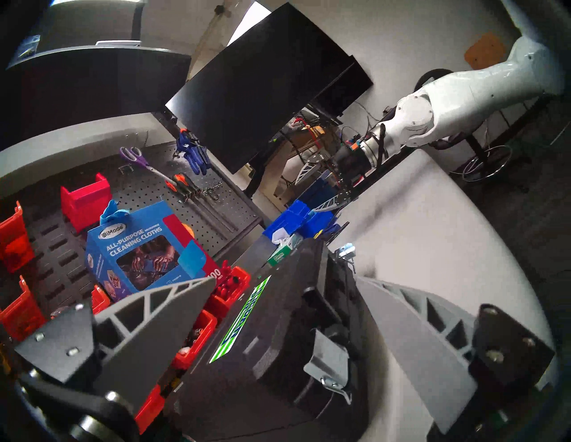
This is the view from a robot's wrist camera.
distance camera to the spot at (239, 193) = 38.3in
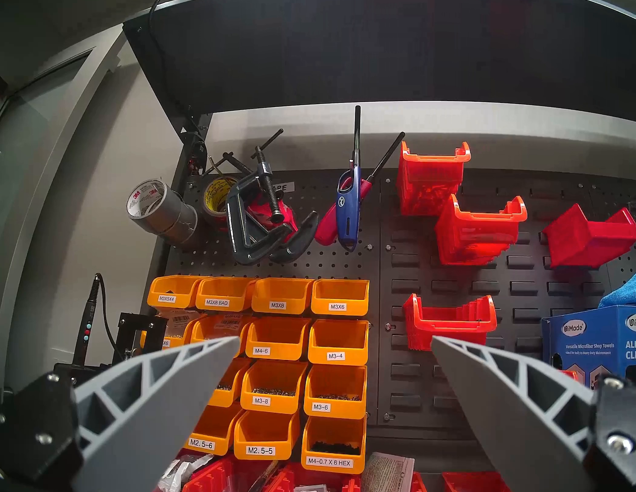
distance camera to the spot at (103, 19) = 55.0in
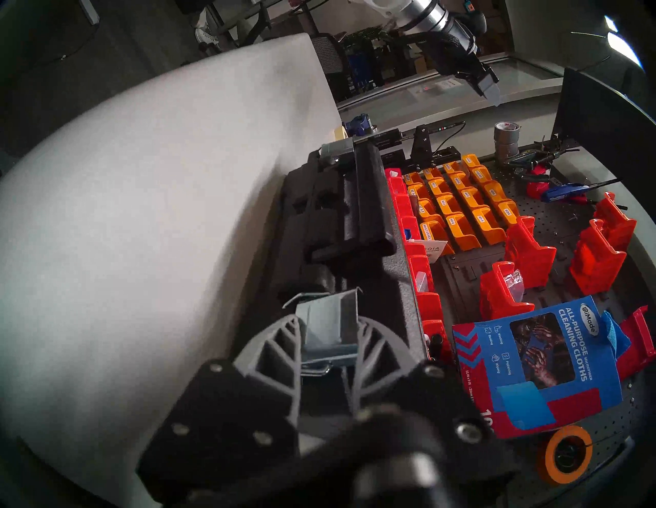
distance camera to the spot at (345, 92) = 103.5in
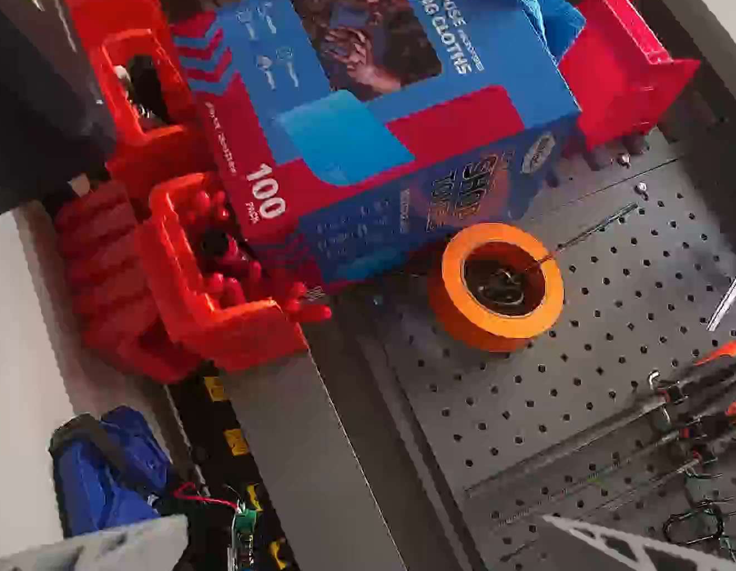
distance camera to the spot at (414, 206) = 15.9in
